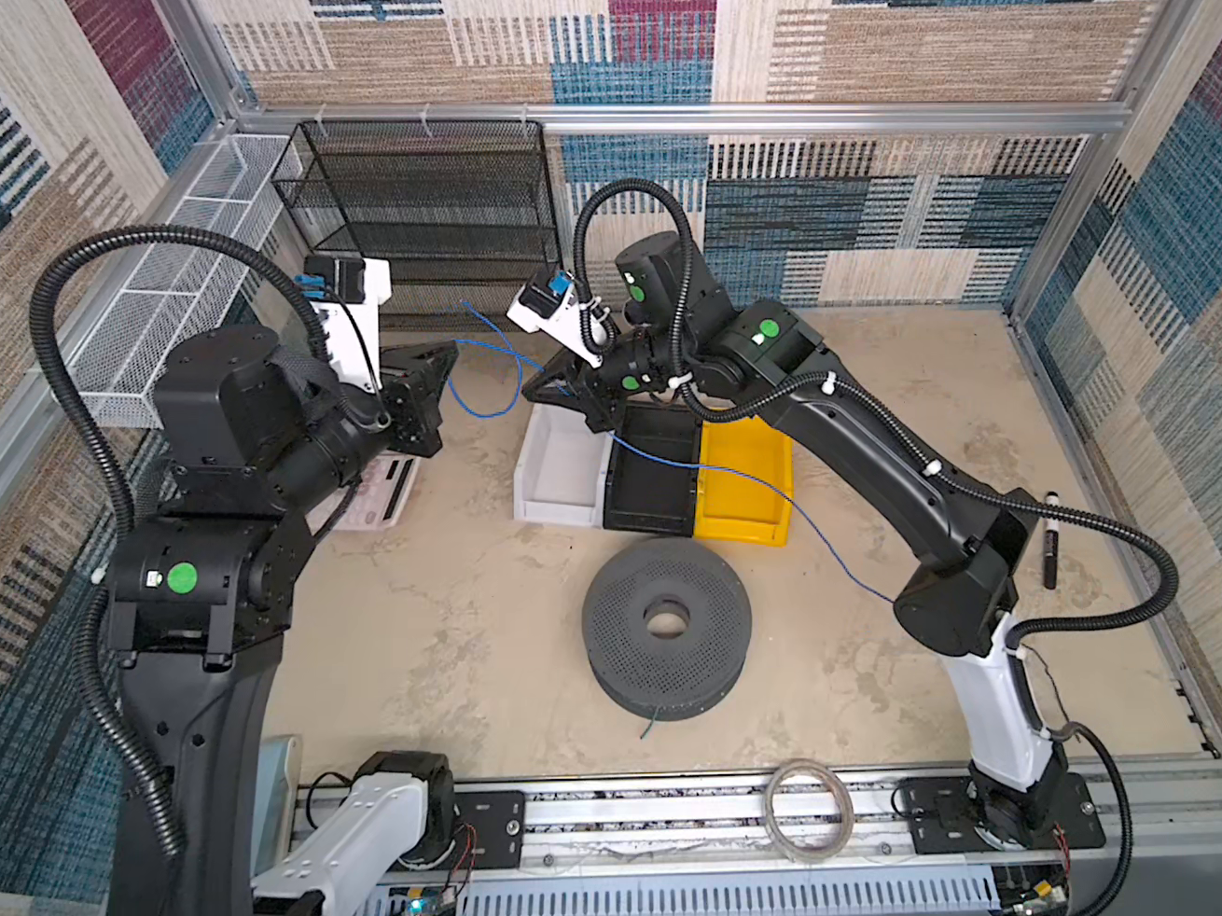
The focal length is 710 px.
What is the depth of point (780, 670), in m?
0.850
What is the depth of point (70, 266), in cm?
35.9
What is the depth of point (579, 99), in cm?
97.4
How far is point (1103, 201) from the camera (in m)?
1.055
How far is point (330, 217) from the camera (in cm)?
110.6
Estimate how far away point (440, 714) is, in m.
0.819
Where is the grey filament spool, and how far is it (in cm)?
(644, 673), 78.4 cm
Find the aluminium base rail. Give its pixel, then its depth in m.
(791, 850), 0.712 m
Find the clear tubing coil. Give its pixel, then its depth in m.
(795, 853), 0.708 m
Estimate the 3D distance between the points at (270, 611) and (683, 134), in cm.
84.1
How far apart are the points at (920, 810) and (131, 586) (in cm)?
76.0
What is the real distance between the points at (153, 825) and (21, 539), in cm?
43.9
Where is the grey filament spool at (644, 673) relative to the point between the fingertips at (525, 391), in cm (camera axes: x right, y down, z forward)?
11.5, 31.4, 8.6
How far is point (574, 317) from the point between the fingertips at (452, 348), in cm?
10.4
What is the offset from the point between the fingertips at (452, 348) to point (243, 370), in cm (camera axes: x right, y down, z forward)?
-5.4, 2.2, -20.4
